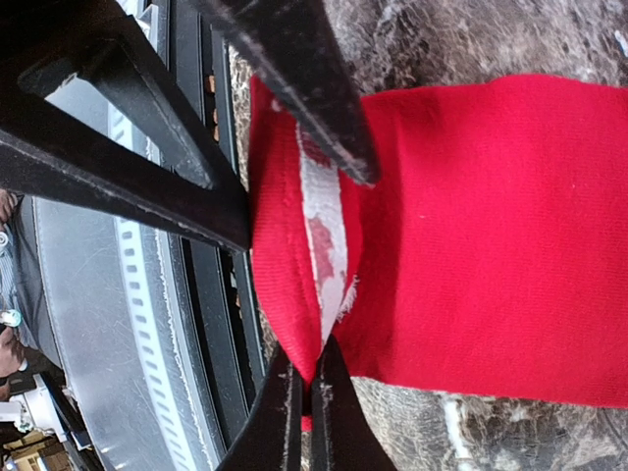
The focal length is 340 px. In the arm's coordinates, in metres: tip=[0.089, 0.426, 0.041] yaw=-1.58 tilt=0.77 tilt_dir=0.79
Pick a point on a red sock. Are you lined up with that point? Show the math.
Red sock: pixel (483, 254)
Going straight down, the gripper lands at: (337, 337)
Gap right in the image ≈ 0.037 m
Gap up in the image ≈ 0.025 m
Image right, in the arm's axes = (cos(yaw), sin(yaw)) = (cos(-1.58), sin(-1.58)) = (-0.009, -1.000)
Image up, in the arm's axes = (-sin(yaw), cos(yaw)) = (1.000, -0.009)
Move = gap right × image right + gap up × image up = 0.037 × (-0.009, -1.000) + 0.025 × (1.000, -0.009) = (0.025, -0.037) m
Goal = tip + move = (0.089, 0.426) + (0.025, -0.037) = (0.114, 0.389) m
Length of the move = √(0.025² + (-0.037)²) = 0.045 m
Lined up (within 0.02 m)? 0.045 ≥ 0.02, so no
